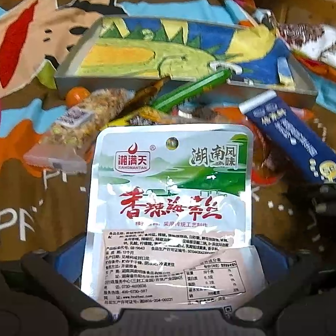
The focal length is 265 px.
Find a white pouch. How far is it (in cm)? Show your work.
Pixel: (170, 197)
Edges: (88, 219), (251, 216)
Size in the image = √((251 - 88)² + (219 - 216)²) = 163 px
Real size ≈ 9.2 cm
Depth = focal length × real size / size in the image = 265 × 9.2 / 163 = 15.0 cm
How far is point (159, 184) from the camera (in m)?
0.148
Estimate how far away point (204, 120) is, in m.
0.258
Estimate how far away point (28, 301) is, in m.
0.058
